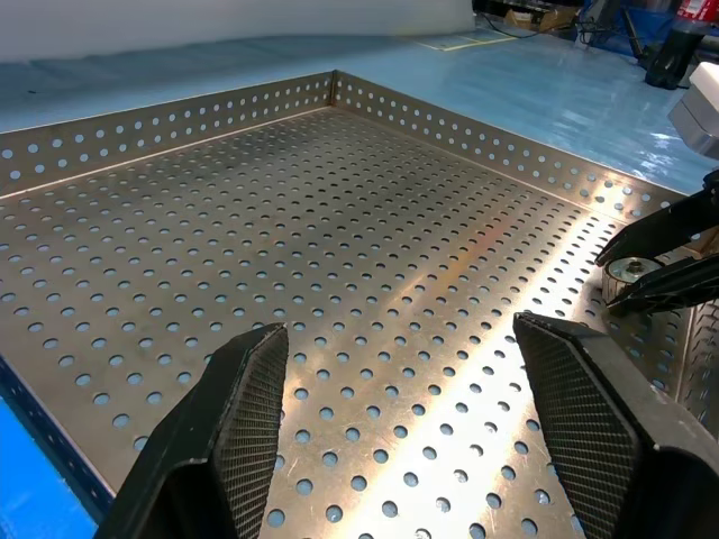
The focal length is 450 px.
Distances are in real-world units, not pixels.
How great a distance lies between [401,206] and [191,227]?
158 millimetres

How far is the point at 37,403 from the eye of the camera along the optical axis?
0.175 metres

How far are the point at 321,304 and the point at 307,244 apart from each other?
59 millimetres

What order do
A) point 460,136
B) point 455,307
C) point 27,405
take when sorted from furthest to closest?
point 460,136 → point 455,307 → point 27,405

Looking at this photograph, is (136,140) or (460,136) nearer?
(136,140)

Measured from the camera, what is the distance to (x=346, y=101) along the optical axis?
0.485m

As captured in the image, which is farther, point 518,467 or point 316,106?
point 316,106

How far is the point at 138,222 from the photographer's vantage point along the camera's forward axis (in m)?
0.291

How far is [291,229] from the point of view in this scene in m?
0.307

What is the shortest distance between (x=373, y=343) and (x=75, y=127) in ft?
0.876

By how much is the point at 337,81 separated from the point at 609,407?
480mm

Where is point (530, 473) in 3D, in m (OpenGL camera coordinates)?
(0.073, -0.086, -0.188)

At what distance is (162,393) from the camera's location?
196mm

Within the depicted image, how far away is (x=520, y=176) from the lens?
415 mm

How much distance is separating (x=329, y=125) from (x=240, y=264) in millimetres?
241

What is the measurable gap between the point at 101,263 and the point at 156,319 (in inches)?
2.41

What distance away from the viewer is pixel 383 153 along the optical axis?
1.390 feet

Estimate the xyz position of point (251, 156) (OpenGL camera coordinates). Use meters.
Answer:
(-0.094, 0.101, -0.382)

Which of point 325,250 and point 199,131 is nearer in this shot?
point 325,250

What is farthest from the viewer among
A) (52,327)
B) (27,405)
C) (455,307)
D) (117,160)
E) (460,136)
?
(460,136)

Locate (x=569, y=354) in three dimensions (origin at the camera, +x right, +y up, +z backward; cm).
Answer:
(3.8, -1.5, -7.9)

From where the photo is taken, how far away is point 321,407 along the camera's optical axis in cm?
20.0

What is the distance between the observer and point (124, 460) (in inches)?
6.61
